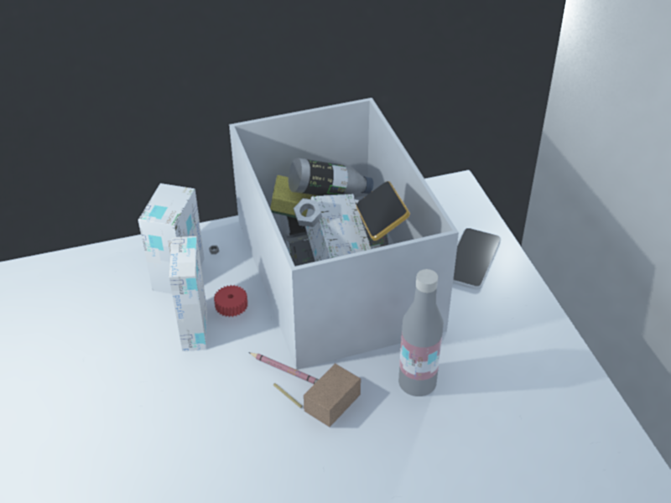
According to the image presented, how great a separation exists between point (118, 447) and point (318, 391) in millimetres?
305

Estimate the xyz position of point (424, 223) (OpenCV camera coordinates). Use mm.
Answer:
(145, -46, 1486)

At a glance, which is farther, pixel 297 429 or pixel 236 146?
pixel 236 146

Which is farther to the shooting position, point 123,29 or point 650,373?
point 123,29

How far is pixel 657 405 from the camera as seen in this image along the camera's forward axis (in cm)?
162.9

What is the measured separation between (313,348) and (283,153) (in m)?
0.39

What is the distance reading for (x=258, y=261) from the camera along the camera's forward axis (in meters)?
1.59

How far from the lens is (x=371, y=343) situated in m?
1.47

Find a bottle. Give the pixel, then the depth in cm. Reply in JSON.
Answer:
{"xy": [326, 178], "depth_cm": 156.9}

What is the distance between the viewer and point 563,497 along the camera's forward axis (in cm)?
128.8

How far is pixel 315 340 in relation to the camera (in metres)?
1.43

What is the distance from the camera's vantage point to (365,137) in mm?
1678

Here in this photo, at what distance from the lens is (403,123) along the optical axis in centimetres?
346.1

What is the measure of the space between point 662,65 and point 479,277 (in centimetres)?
45.7

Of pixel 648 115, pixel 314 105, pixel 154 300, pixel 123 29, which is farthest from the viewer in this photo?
pixel 123 29

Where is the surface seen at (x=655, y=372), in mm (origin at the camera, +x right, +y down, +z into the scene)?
(563, 213, 1612)

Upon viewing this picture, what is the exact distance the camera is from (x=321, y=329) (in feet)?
4.64

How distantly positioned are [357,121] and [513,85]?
215.3 centimetres
